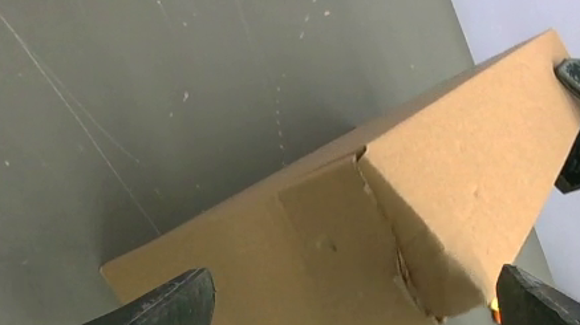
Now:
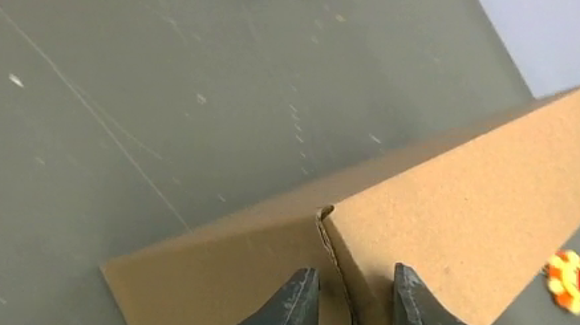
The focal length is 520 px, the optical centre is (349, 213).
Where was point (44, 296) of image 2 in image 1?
[8, 323]
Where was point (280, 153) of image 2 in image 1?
[262, 161]
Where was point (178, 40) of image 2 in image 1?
[164, 24]
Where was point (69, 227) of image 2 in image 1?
[38, 242]
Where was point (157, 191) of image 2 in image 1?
[135, 201]
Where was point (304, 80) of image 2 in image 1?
[289, 80]
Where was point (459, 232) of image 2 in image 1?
moved
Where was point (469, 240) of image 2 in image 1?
moved
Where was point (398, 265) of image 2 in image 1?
moved
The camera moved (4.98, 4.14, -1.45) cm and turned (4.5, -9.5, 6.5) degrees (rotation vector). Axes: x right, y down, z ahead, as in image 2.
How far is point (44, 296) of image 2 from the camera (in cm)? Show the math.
In image 1: (8, 323)
Lens distortion: small
With the camera's turn undone = (8, 323) rotated by (-4.5, 9.5, -6.5) degrees = (130, 386)
Shift in y = 386 − 296 = 90 px
Pixels from centre = 386 − 213 = 173 px
Depth = (focal length × move down − pixels from centre × move ahead) ÷ shift = (520 × 4.14 − 173 × (-1.45)) ÷ 90 = (2152.8 − (-250.85)) ÷ 90 = 2403.65 ÷ 90 = 26.7 cm
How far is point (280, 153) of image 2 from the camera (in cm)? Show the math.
In image 1: (262, 161)
Lens distortion: small
With the camera's turn undone = (262, 161) rotated by (-4.5, 9.5, -6.5) degrees = (346, 208)
Shift in x = 346 − 280 = 66 px
Pixels from centre = 346 − 349 = -3 px
Depth = (focal length × move right − pixels from centre × move ahead) ÷ shift = (520 × 4.98 − (-3) × (-1.45)) ÷ 66 = (2589.6 − 4.35) ÷ 66 = 2585.25 ÷ 66 = 39.2 cm
